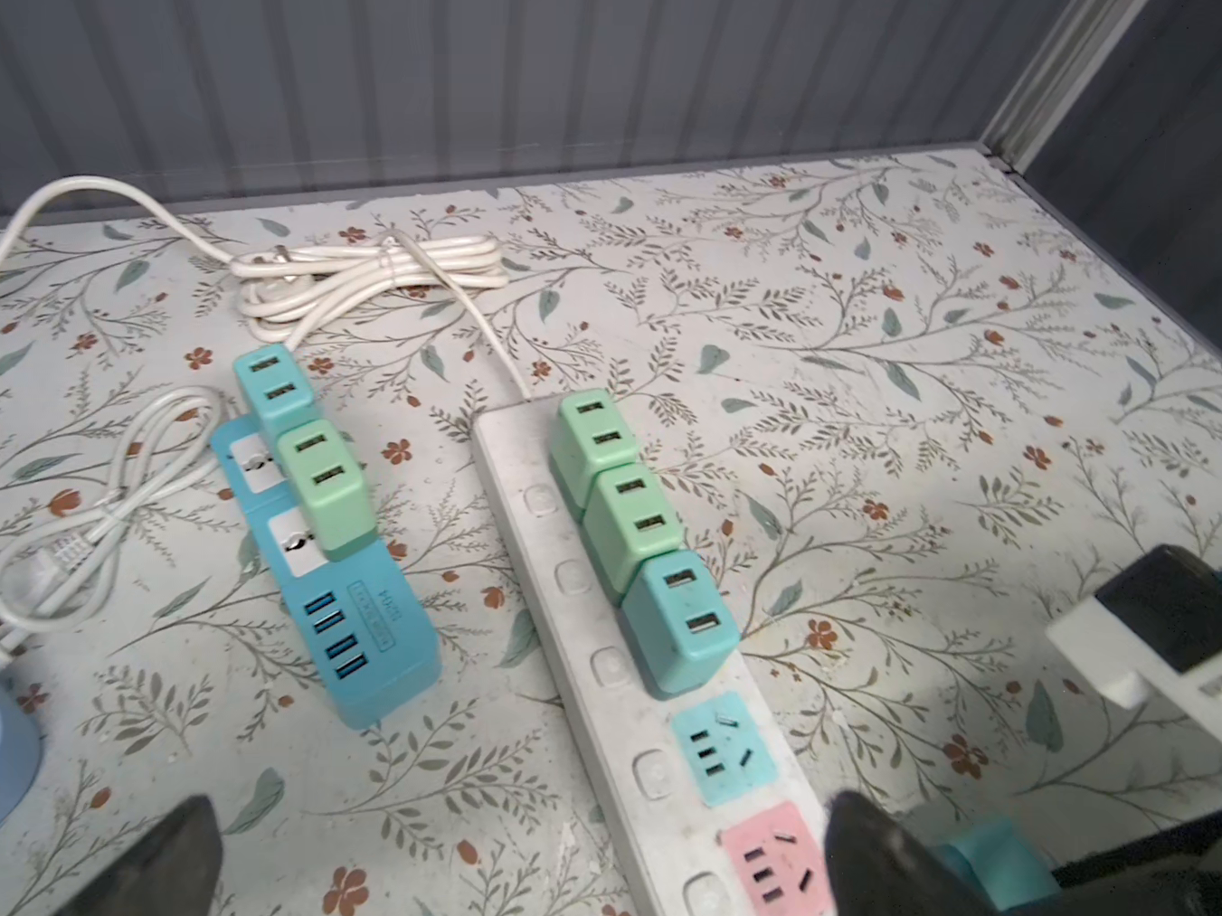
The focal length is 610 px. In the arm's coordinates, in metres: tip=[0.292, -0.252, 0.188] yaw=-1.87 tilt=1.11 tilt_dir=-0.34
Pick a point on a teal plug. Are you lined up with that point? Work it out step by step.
Teal plug: pixel (679, 626)
Where the gripper would land if lowered vertically: (483, 914)
Offset right in the image ≈ 0.068 m
Offset up in the image ≈ 0.078 m
Image right, in the arm's axes = (cos(yaw), sin(yaw)) = (cos(-1.87), sin(-1.87)) = (-0.295, -0.956)
Image up, in the arm's axes = (-sin(yaw), cos(yaw)) = (0.956, -0.295)
Move = offset right × image right + offset up × image up = 0.068 × (-0.295, -0.956) + 0.078 × (0.956, -0.295) = (0.055, -0.088) m
New position = tip + move = (0.292, -0.252) + (0.055, -0.088) = (0.347, -0.340) m
Distance to move = √(0.055² + (-0.088)²) = 0.104 m
Lined up (within 0.02 m)? 0.104 ≥ 0.02, so no
